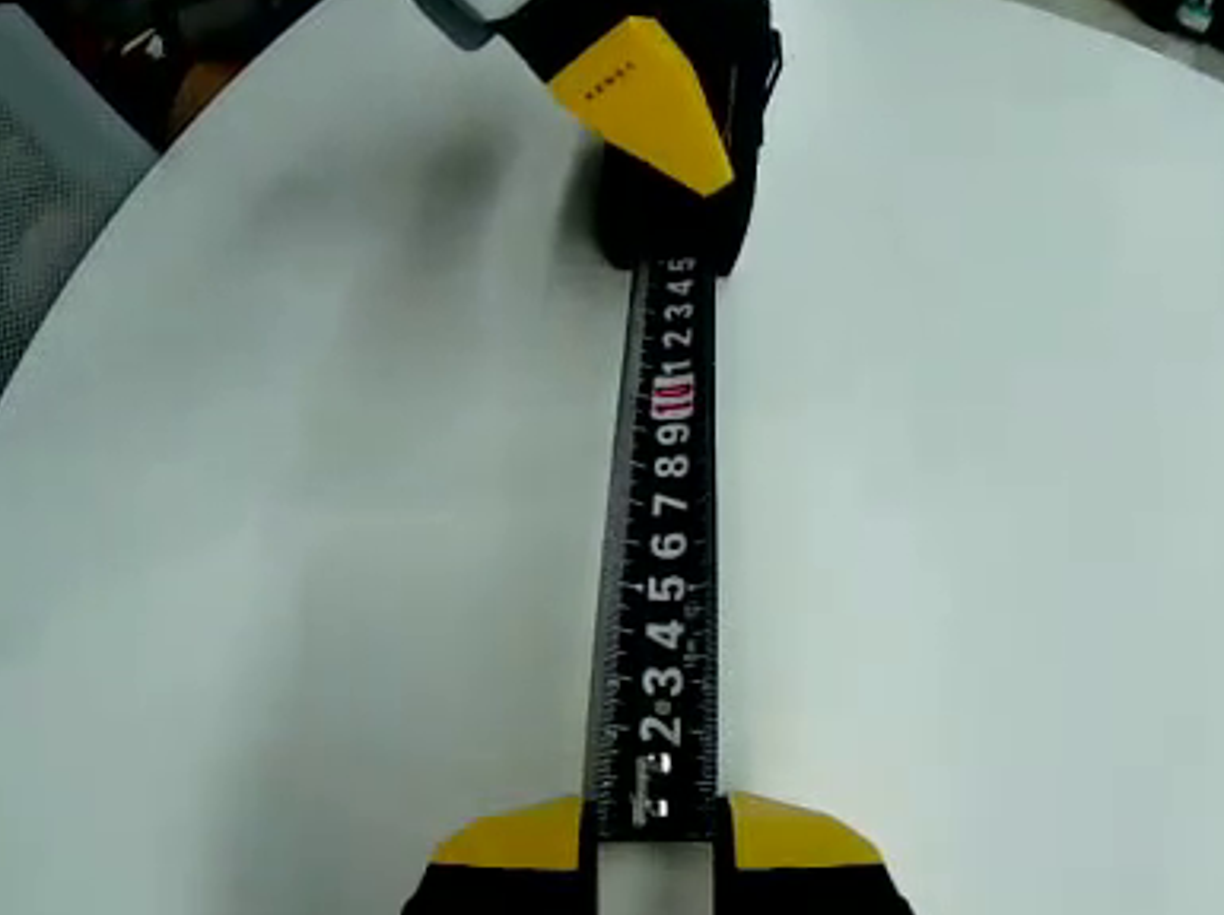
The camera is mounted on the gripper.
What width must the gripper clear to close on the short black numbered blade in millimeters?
21
